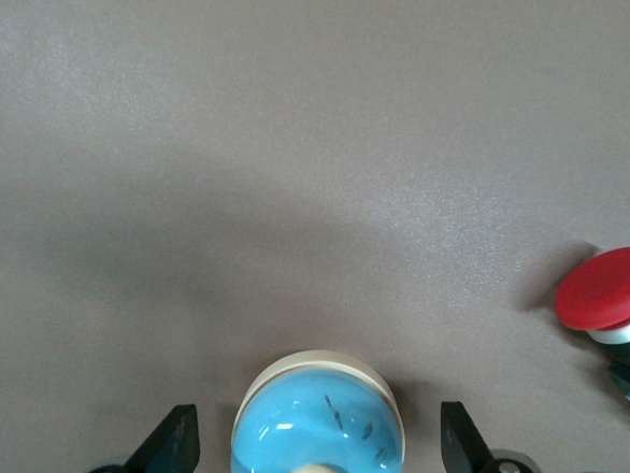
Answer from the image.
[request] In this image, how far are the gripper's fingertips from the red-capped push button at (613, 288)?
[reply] I estimate 0.115 m.
